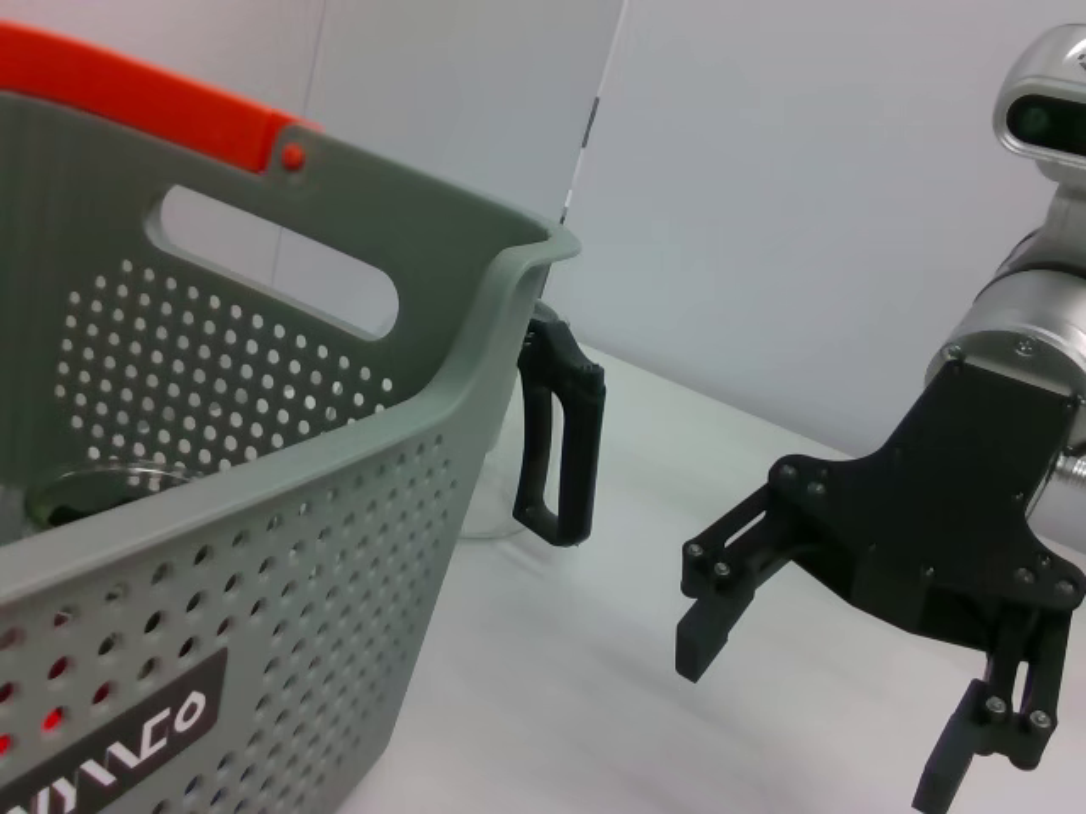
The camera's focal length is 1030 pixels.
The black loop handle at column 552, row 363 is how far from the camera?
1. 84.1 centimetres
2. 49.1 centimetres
2
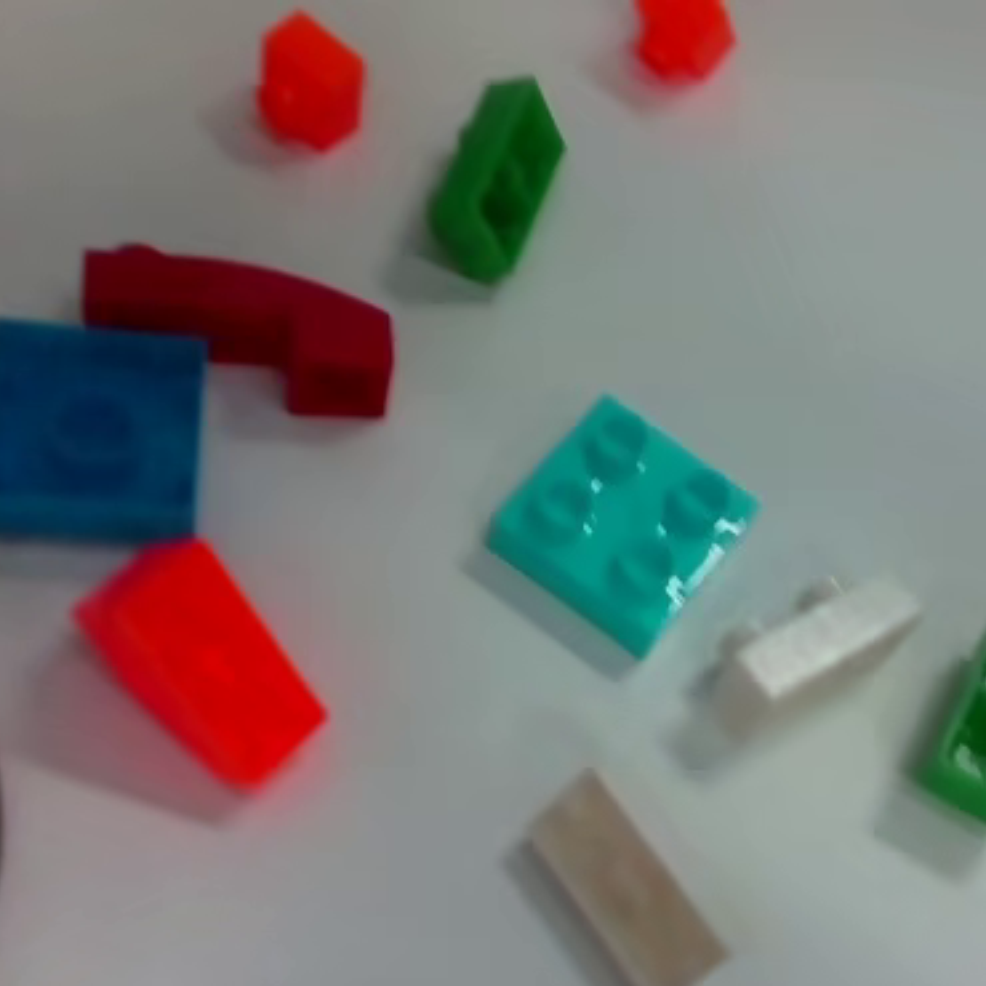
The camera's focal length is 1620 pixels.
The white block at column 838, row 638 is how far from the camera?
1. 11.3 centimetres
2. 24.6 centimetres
2
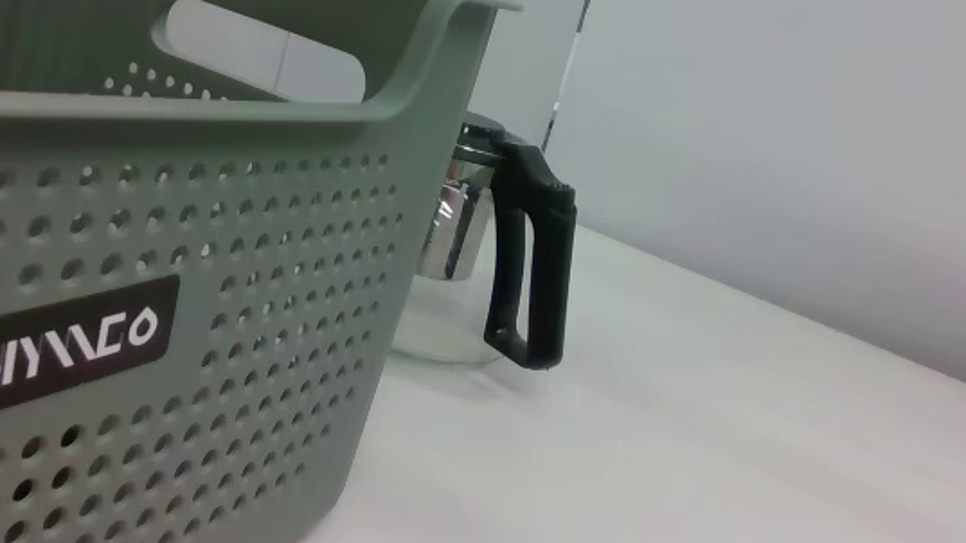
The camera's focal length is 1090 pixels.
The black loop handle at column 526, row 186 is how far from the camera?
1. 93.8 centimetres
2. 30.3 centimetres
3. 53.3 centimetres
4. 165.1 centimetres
3
